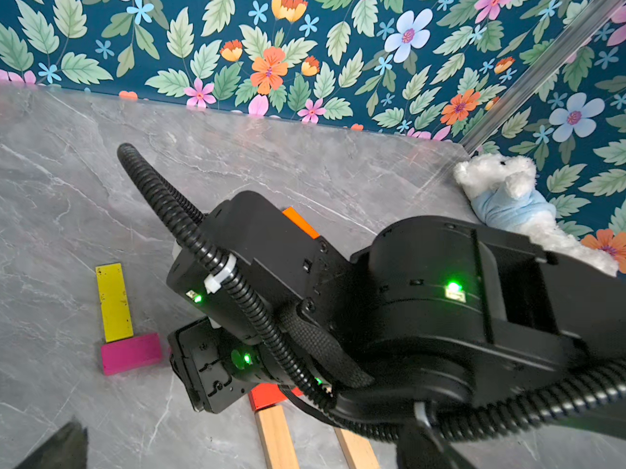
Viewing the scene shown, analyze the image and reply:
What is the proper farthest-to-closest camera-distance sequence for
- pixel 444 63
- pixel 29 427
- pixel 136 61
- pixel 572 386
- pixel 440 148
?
pixel 440 148, pixel 444 63, pixel 136 61, pixel 29 427, pixel 572 386

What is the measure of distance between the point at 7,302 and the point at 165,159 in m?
0.29

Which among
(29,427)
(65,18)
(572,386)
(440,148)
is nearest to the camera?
(572,386)

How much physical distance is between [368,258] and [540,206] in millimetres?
607

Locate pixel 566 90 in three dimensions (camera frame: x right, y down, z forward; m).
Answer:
(0.504, -0.272, 0.796)

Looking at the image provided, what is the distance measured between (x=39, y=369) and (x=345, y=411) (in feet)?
1.05

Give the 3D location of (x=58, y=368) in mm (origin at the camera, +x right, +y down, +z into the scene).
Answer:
(-258, 129, 281)

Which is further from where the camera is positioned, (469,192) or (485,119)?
(485,119)

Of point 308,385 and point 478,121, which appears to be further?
point 478,121

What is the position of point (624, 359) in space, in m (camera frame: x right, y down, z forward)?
(0.110, 0.043, 0.140)

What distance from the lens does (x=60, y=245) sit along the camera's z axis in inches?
13.66

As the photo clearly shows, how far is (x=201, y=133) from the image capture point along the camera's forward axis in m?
0.56

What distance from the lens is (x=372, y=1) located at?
58.8cm

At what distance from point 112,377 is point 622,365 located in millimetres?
370

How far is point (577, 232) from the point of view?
2.576 feet

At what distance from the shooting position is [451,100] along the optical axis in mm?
816

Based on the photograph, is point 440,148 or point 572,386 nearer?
point 572,386

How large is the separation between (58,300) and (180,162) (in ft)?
0.88

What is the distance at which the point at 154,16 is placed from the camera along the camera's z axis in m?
0.48

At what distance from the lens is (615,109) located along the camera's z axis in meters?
0.73

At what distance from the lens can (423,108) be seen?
810 mm

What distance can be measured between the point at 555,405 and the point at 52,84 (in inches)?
27.44

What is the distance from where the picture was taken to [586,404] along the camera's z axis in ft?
0.42
